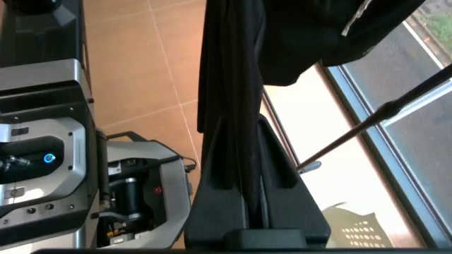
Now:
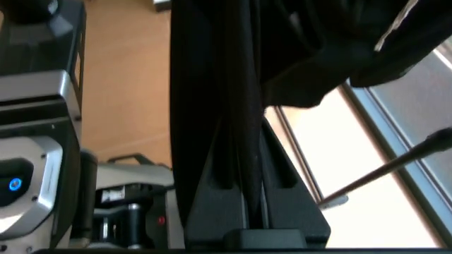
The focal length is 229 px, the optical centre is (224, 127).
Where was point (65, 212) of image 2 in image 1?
[92, 178]
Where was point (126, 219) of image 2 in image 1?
[124, 191]
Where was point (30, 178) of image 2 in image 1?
[62, 152]
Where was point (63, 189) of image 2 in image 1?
[90, 160]
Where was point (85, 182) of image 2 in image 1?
[100, 155]
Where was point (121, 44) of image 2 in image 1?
[99, 21]
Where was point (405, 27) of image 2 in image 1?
[366, 16]
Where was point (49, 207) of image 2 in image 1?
[83, 174]
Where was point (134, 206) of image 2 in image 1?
[130, 180]
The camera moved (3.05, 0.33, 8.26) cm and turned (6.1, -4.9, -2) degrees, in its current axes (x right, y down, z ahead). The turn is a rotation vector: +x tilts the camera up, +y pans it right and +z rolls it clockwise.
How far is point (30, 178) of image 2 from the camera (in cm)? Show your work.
Same point in image 1: (62, 152)
Lens distortion: small
With the camera's turn undone = (62, 152) rotated by (-6.1, 4.9, 2) degrees = (86, 170)
Disparity in x = 86 − 30 = 56 px
Pixels from centre = 86 − 224 = -138 px
Depth = (focal length × move right − pixels from centre × move ahead) / disparity = (229 × 3.05 − (-138) × 8.26) / 56 = (698.45 − (-1139.88)) / 56 = 1838.33 / 56 = 32.8 cm
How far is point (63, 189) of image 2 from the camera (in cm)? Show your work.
Same point in image 1: (90, 160)
Lens distortion: small
With the camera's turn undone = (90, 160) rotated by (-6.1, 4.9, 2) degrees = (111, 179)
Disparity in x = 111 − 63 = 48 px
Pixels from centre = 111 − 224 = -113 px
Depth = (focal length × move right − pixels from centre × move ahead) / disparity = (229 × 3.05 − (-113) × 8.26) / 48 = (698.45 − (-933.38)) / 48 = 1631.83 / 48 = 34.0 cm
